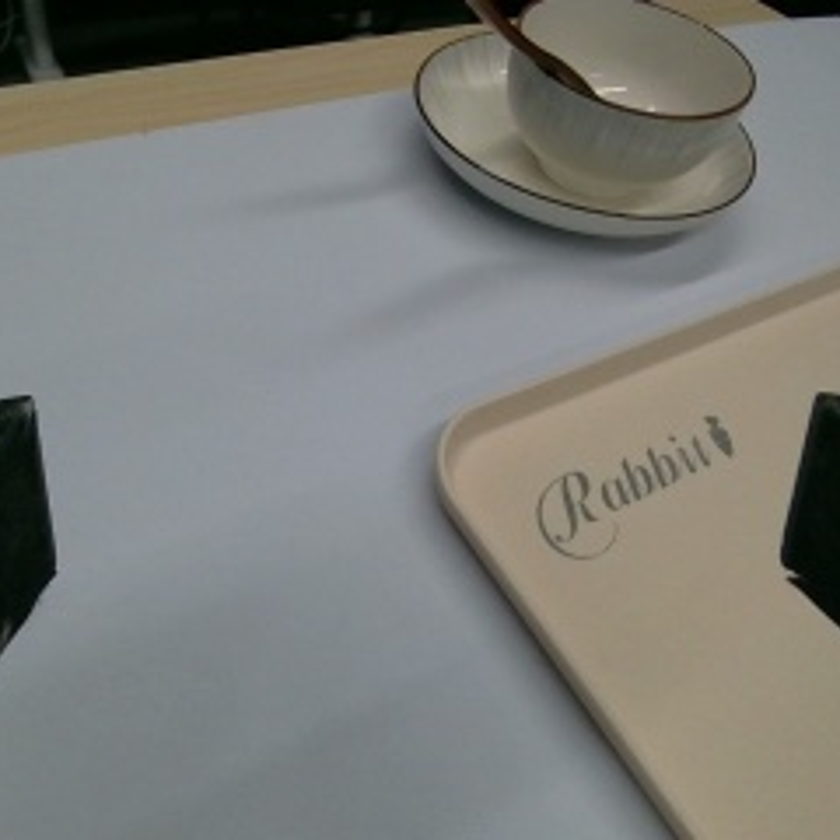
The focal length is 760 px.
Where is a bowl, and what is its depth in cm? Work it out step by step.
Pixel: (617, 141)
Opposite edges: (509, 99), (750, 99)
Size in pixels = 750 - 509 = 241 px
Physical size: about 11.2 cm
Depth = focal length * physical size / size in pixels = 760 * 11.2 / 241 = 35.3 cm
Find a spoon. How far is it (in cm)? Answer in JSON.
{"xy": [561, 75], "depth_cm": 33.1}
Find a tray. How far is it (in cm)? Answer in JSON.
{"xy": [617, 470], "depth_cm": 28.5}
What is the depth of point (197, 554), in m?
0.243
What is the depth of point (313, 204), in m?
0.367
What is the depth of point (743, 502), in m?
0.285
